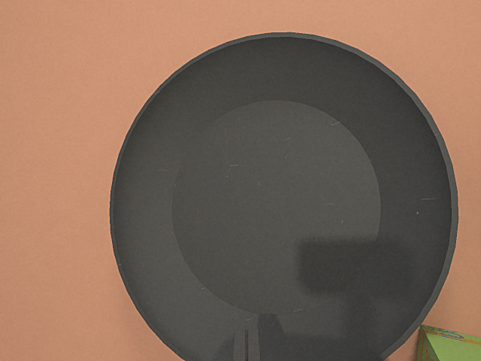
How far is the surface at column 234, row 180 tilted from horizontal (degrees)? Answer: ~0 degrees
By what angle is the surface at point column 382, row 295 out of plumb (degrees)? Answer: ~59 degrees
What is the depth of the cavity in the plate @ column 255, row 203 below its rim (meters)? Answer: ~0.02 meters
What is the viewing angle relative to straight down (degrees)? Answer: ~20 degrees
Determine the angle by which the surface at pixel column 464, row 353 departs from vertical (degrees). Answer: ~0 degrees
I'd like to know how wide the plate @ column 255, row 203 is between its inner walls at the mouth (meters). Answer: ~0.20 meters
